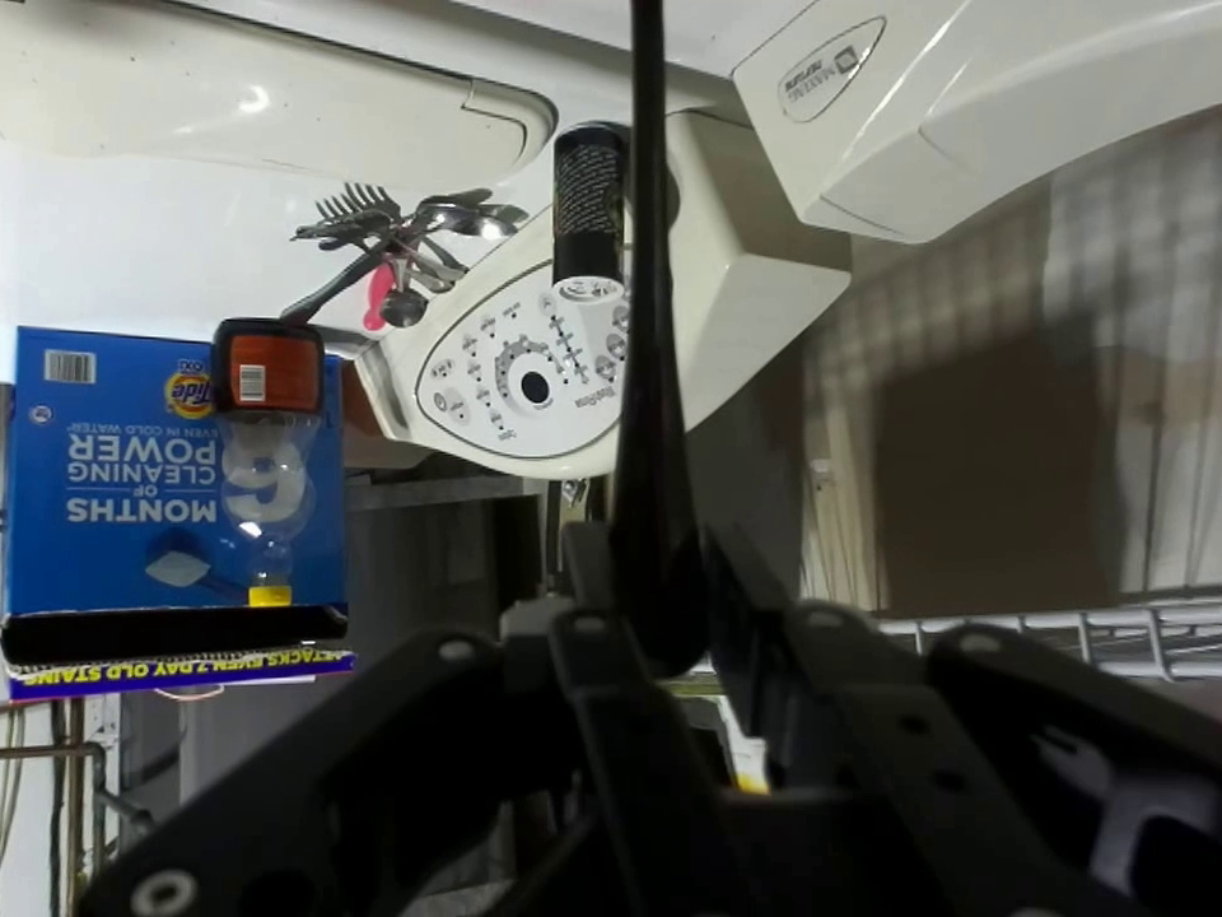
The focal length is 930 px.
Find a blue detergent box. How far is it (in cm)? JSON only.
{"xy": [172, 524], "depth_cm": 83.7}
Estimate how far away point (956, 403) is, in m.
0.795
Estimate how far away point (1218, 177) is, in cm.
62.0
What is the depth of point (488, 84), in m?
0.487
